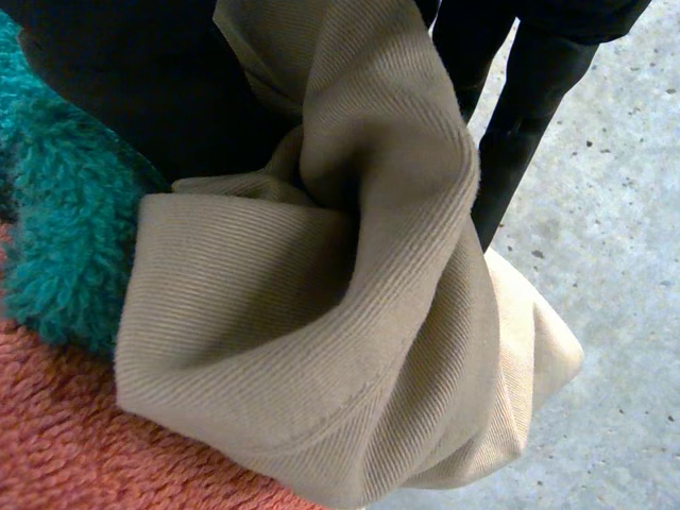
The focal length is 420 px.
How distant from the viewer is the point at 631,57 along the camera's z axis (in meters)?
0.487

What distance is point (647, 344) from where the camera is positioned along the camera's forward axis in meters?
0.463

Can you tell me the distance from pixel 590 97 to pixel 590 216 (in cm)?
14.2

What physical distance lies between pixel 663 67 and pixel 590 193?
16.9 cm

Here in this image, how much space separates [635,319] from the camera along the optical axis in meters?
0.466

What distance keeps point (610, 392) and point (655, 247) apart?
0.564ft

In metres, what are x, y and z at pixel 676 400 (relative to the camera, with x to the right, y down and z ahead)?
(0.373, 0.163, 0.455)

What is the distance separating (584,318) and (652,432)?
140 mm

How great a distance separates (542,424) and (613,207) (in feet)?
0.858

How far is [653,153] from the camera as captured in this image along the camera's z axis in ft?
1.560

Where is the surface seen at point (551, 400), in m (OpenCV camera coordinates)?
(0.245, 0.169, 0.473)

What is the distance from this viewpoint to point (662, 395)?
457mm

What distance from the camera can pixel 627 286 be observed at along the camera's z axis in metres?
0.470

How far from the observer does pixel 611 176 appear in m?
0.480

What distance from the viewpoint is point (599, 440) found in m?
0.463

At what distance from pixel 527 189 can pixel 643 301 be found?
0.178 meters

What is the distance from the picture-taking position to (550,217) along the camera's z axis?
487mm

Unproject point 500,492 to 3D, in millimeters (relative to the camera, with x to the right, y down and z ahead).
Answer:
(188, 275, 474)
